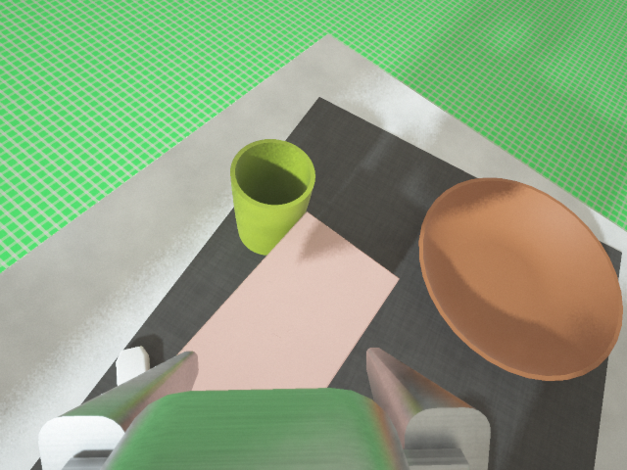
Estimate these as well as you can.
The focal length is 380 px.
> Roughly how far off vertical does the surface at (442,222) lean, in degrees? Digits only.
46
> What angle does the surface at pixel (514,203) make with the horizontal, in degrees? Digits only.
48
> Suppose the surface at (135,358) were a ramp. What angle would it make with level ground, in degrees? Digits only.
3
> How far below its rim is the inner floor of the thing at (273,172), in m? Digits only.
0.07
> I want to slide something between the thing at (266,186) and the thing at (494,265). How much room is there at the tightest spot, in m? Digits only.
0.08
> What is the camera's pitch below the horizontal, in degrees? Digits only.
63
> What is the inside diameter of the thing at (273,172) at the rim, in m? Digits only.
0.05
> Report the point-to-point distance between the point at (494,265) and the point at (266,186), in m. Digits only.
0.19
